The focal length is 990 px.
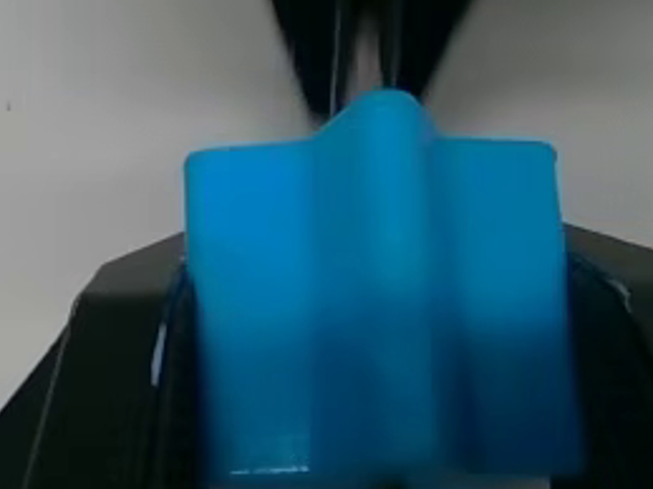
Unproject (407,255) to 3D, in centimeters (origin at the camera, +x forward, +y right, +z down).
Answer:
(7.4, 0.6, 0.1)

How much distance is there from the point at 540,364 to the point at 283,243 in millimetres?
23

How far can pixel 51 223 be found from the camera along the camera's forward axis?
0.106 metres

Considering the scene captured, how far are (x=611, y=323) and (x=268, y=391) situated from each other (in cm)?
2.7

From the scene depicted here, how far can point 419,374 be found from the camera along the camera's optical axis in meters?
0.073

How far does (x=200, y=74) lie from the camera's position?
11.2 cm

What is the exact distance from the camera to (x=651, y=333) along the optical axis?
71mm

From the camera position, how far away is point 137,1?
0.115 m

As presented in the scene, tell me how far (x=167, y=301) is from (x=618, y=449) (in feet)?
0.115

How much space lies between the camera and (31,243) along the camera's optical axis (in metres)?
0.105

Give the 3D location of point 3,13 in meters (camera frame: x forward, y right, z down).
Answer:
(0.114, -0.039, -0.028)

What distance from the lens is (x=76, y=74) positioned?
0.112m

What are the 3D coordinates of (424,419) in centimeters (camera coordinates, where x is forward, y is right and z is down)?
(7.2, 0.7, 1.2)

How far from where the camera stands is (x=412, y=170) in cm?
7.6

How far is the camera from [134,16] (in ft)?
0.376

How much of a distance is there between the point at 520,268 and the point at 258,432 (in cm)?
2.5
